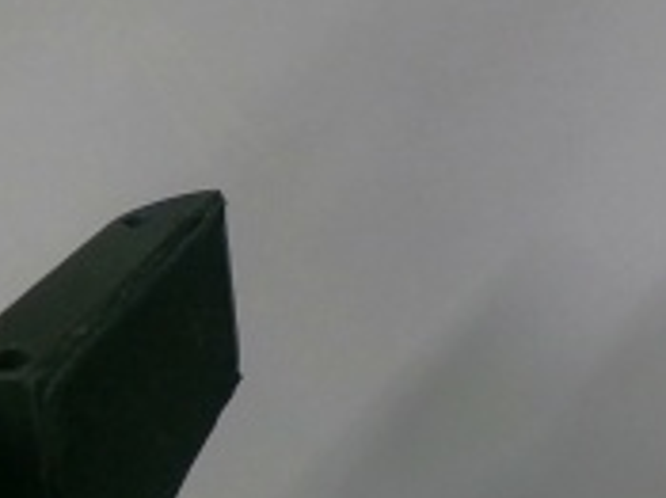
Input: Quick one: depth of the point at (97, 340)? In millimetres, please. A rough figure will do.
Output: Approximately 74 millimetres
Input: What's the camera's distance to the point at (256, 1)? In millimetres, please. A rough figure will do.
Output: Approximately 180 millimetres
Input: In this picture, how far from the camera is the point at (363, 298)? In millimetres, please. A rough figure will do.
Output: Approximately 147 millimetres
